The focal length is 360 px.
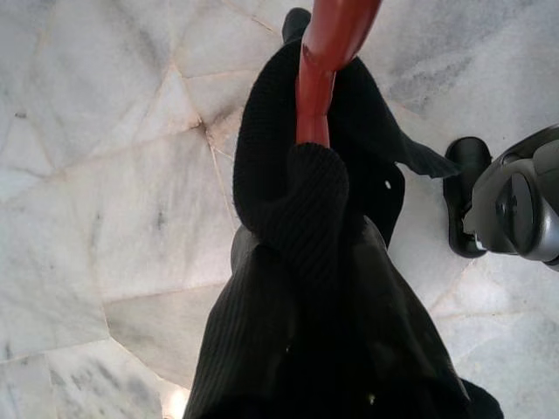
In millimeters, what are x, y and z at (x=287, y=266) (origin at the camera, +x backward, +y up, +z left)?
(-64, -10, -1)

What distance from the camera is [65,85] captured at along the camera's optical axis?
75.5 cm

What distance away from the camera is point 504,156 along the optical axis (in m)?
0.325

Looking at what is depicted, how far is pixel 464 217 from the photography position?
56.2 centimetres

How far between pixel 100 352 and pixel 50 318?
0.156m

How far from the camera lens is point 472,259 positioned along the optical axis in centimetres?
61.6

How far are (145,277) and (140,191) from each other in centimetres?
18.4

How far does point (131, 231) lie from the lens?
29.85 inches

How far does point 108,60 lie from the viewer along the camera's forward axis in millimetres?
728

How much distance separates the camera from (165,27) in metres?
0.678

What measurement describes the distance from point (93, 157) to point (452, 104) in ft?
2.340

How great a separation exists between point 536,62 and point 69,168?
2.987ft

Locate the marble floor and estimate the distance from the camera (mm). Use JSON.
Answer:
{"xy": [105, 218], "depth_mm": 773}

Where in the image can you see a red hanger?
[327,52]

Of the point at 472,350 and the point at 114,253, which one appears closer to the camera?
the point at 472,350

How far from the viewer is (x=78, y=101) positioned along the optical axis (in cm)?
75.1

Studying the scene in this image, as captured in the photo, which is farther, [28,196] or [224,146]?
[28,196]

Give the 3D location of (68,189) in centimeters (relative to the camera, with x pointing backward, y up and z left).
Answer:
(-79.2, 5.0, 47.5)

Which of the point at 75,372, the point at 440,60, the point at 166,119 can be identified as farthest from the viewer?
the point at 75,372
